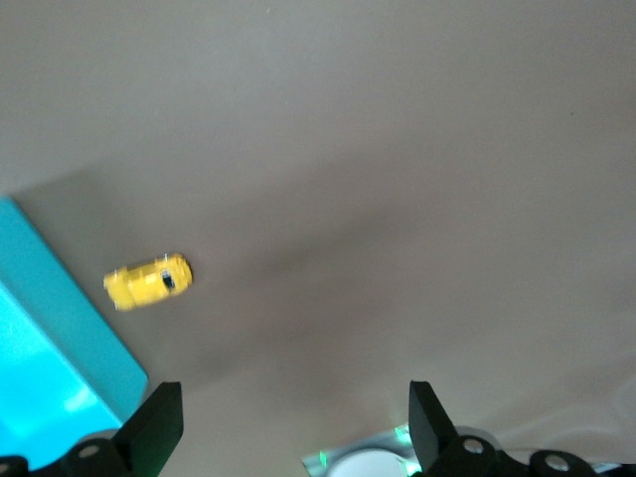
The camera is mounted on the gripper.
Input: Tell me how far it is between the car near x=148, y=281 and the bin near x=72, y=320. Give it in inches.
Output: Estimated: 3.8 inches.
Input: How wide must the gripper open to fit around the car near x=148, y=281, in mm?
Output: Just about 49 millimetres.
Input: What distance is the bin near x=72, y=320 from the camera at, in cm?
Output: Roughly 44.8 centimetres.
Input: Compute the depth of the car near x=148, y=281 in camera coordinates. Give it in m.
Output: Somewhere near 0.466 metres.
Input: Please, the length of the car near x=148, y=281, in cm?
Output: Estimated 10.6 centimetres.
